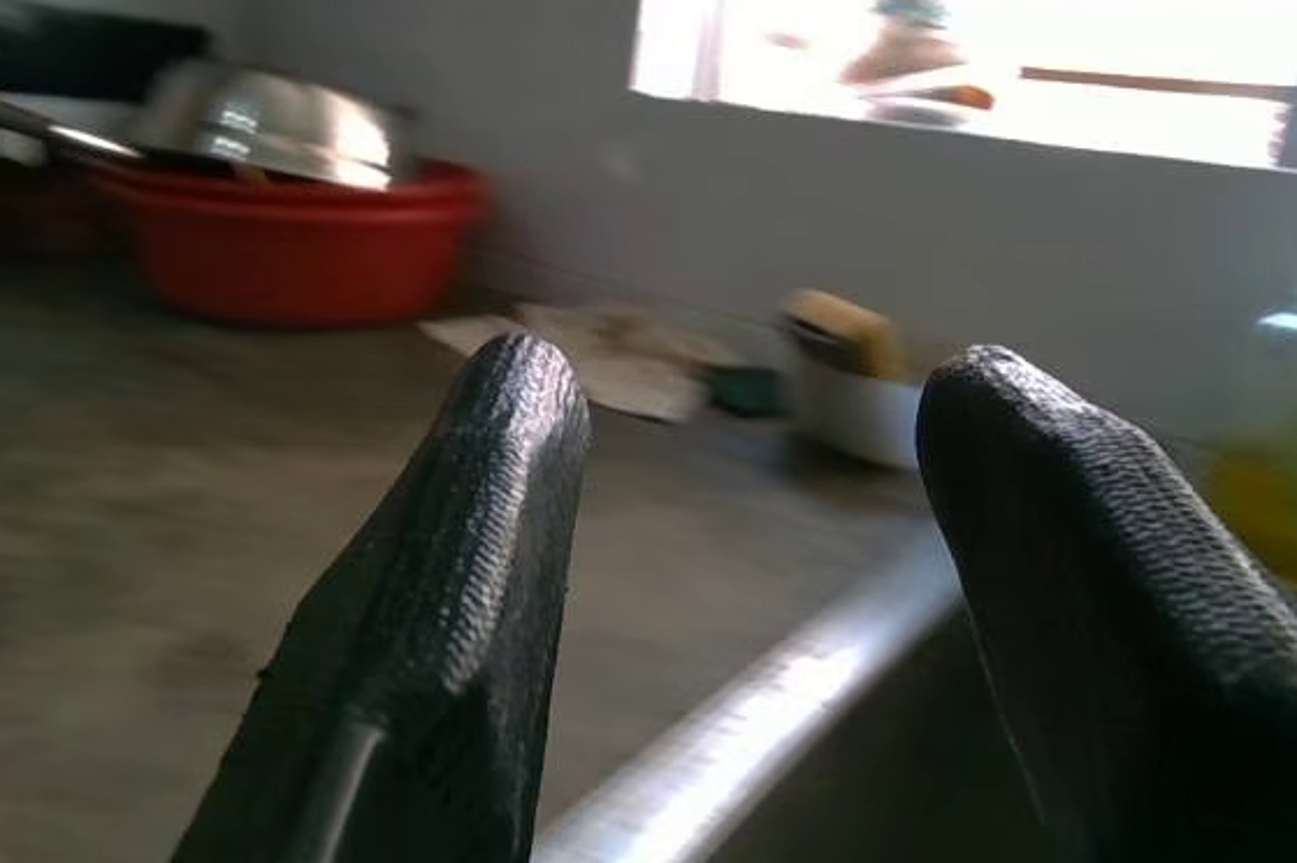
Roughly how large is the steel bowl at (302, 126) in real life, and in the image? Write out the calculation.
Physical size: about 19.7 cm
Edges: (150, 101), (406, 144)
Size in the image = sqrt((406 - 150)^2 + (144 - 101)^2) = 260 px
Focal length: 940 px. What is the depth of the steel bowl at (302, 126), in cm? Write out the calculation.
Depth = focal length * physical size / size in the image = 940 * 19.7 / 260 = 71.2 cm
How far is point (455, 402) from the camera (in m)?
0.086
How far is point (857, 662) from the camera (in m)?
0.343
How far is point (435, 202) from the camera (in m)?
0.719
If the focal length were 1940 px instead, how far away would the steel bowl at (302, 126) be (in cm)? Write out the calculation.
Depth = focal length * physical size / size in the image = 1940 * 19.7 / 260 = 147.0 cm
